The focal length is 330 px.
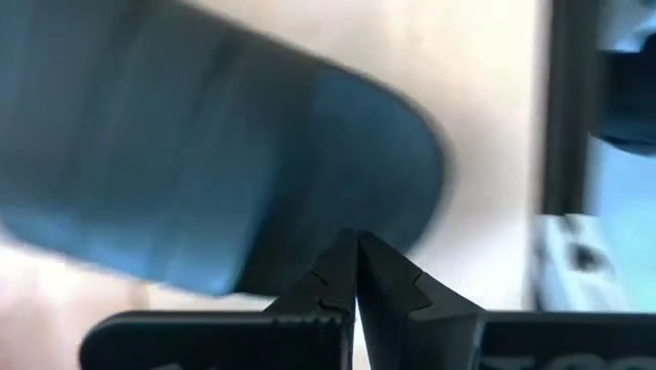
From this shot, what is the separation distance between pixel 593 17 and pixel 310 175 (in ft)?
0.409

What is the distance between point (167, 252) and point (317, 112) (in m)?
0.061

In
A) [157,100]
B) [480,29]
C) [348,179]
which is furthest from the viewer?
[480,29]

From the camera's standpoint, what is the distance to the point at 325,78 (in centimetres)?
10.3

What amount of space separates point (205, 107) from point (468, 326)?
79 millimetres

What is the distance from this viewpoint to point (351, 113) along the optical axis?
0.347 feet

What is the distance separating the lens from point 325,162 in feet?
0.338

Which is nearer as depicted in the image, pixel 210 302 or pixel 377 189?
pixel 377 189

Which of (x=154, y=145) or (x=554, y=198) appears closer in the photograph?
(x=154, y=145)

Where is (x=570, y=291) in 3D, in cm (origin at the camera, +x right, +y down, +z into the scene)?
(9.9, 4.4, 13.4)

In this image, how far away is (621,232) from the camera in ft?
0.453

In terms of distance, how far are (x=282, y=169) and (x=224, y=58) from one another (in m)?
0.034

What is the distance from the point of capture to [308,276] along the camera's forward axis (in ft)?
0.230

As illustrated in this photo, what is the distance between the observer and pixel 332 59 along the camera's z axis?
136mm

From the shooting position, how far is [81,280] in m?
0.164

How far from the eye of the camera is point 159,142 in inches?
3.41

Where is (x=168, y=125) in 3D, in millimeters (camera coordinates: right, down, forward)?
(-41, -15, 86)

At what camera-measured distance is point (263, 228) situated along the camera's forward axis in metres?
0.099

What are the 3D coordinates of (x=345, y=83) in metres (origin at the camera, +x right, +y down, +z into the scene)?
(0.006, -0.032, 0.106)

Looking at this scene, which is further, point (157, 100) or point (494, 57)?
point (494, 57)

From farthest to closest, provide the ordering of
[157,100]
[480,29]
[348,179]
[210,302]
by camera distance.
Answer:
1. [210,302]
2. [480,29]
3. [348,179]
4. [157,100]

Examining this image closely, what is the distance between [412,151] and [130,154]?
0.085 meters

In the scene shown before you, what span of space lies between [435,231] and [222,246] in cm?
9.2
